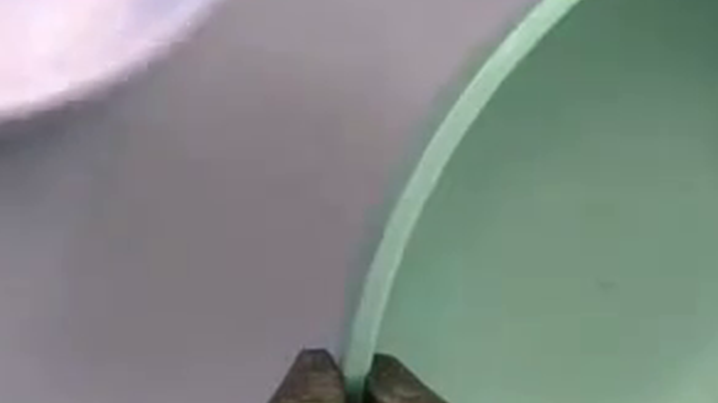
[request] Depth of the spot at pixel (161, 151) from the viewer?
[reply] 23.3 centimeters
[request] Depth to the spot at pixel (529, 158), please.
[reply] 12.9 centimeters
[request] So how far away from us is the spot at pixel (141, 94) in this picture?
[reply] 23.5 centimeters
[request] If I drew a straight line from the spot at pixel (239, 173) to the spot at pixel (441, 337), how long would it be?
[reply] 12.6 centimeters
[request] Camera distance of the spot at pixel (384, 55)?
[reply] 27.5 centimeters
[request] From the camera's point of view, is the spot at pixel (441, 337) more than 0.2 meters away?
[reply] No
